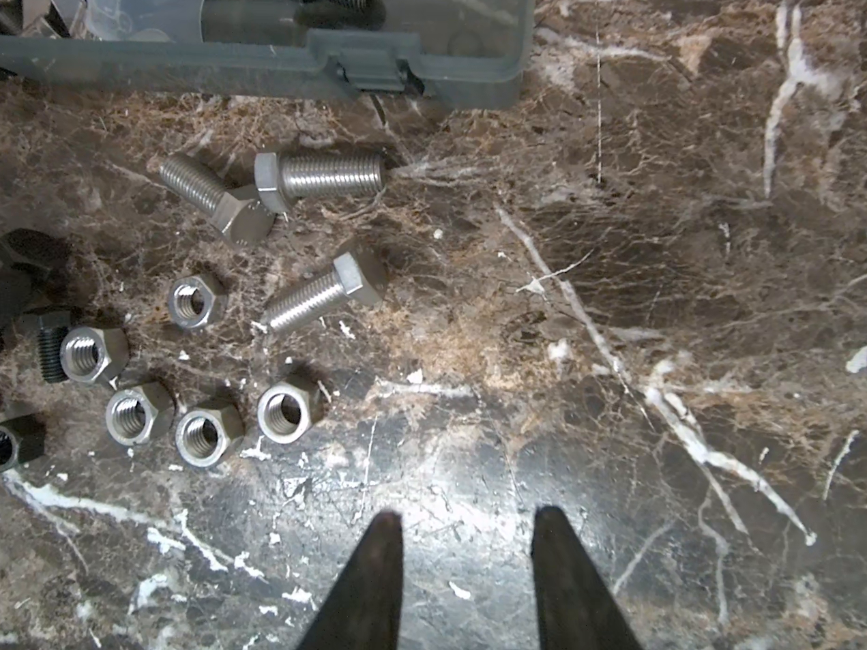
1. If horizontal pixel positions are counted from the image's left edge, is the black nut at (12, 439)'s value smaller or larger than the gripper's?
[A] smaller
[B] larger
A
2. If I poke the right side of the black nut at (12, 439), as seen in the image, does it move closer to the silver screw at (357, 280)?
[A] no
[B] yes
A
